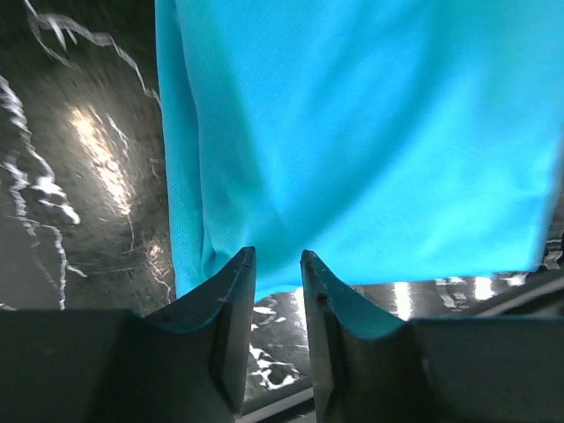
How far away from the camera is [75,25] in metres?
0.138

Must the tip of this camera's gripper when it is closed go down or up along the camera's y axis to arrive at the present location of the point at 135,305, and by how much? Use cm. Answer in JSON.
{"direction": "down", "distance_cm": 3.3}

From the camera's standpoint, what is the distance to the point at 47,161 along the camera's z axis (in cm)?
15.6

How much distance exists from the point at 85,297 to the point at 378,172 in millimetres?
171

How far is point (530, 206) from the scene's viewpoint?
0.625 feet

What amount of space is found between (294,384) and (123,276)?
6.18 inches

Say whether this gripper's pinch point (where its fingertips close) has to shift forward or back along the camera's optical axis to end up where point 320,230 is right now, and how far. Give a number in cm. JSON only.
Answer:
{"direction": "forward", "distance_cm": 3.0}

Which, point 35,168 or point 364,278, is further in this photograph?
point 364,278

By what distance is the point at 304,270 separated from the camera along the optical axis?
139 millimetres

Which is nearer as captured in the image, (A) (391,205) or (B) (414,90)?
(B) (414,90)

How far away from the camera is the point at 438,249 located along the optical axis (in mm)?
195

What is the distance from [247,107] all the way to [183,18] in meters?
0.040

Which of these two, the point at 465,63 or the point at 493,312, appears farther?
the point at 493,312

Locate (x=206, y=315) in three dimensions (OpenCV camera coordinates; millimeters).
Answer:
(-17, 22, 76)

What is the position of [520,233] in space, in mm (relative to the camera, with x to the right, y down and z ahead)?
(139, 11, 199)

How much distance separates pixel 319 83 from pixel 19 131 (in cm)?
13.2

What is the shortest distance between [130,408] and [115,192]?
15.1cm

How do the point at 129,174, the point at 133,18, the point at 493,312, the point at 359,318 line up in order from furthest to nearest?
the point at 493,312, the point at 129,174, the point at 133,18, the point at 359,318

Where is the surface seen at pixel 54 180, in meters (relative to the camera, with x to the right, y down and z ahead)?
(-0.108, -0.016, 0.160)

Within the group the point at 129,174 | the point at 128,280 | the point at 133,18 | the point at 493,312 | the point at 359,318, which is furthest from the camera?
the point at 493,312

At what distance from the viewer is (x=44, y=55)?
13.9 centimetres

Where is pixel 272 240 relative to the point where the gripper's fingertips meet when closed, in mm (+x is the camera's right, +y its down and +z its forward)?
(-4, -6, 28)

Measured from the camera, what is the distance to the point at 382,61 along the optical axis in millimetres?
150

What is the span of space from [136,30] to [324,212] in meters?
0.118

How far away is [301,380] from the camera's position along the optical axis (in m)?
0.264

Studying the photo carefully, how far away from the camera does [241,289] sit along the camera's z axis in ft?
0.326

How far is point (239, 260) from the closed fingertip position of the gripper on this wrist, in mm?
29
